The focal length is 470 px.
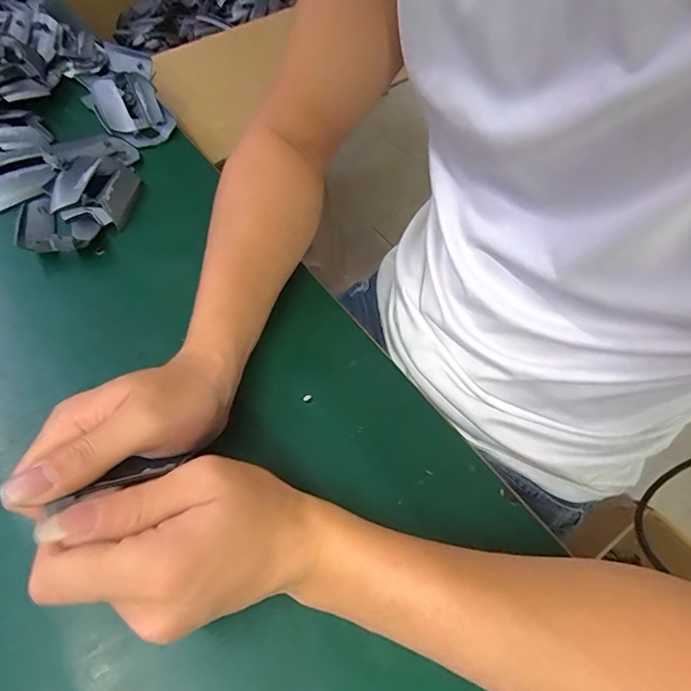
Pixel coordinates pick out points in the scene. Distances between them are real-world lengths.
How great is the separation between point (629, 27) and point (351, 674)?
309 millimetres

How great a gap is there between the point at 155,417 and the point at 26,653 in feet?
0.46

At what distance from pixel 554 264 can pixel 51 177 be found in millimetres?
413

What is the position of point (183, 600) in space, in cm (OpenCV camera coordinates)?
(-6.3, 9.9, 18.1)

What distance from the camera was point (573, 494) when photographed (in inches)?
15.71

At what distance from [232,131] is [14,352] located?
0.40 meters

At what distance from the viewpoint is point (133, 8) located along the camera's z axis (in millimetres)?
818

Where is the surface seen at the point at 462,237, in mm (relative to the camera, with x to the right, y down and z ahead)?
(87, -80, 353)

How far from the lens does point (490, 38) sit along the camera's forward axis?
0.23 m

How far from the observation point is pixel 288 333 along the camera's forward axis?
34.3 centimetres

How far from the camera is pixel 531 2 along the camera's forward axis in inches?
7.98

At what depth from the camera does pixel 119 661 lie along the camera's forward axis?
230mm

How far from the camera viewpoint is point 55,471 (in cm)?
20.2

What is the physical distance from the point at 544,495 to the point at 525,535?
0.14 metres

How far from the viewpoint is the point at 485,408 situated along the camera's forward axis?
0.38m

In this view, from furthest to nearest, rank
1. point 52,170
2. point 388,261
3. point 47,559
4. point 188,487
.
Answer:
point 388,261, point 52,170, point 188,487, point 47,559

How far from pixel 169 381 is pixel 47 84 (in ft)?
1.41

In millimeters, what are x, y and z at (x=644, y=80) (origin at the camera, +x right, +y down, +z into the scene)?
(112, -100, 181)

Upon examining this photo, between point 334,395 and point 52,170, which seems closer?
point 334,395

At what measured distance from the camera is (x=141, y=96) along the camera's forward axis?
46.3 centimetres

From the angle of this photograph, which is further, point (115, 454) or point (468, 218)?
point (468, 218)

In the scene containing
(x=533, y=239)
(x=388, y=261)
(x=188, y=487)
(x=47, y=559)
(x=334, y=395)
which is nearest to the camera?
(x=47, y=559)

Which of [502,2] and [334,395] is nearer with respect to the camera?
[502,2]
